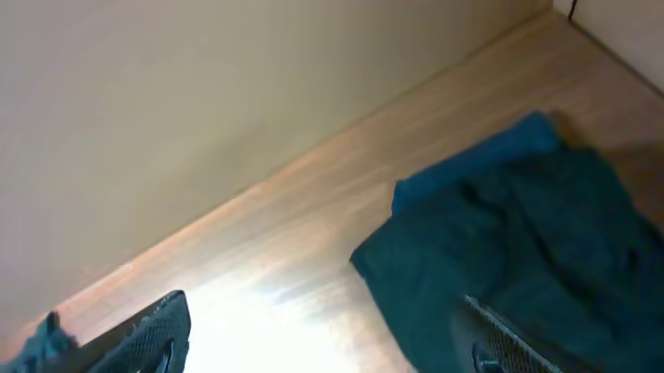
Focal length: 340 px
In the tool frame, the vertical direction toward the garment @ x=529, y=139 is down.
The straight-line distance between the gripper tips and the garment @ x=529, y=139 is 43.1 cm.
